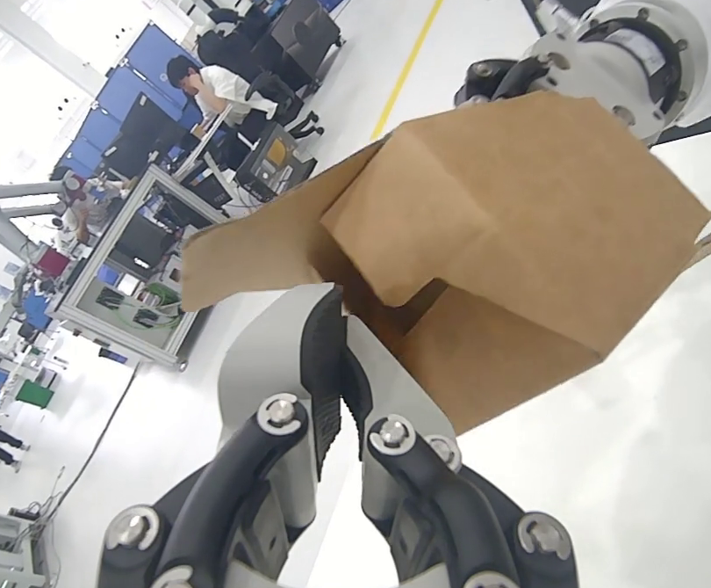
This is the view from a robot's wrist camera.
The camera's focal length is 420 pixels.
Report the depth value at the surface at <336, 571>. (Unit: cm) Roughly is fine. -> approximately 52 centimetres
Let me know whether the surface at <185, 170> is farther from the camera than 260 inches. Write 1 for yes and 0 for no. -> 0
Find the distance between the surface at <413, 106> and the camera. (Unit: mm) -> approximately 2598 millimetres
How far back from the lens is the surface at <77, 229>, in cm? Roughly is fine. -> approximately 321 centimetres
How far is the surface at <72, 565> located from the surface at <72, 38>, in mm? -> approximately 7484 millimetres
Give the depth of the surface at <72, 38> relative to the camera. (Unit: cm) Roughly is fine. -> approximately 642 centimetres
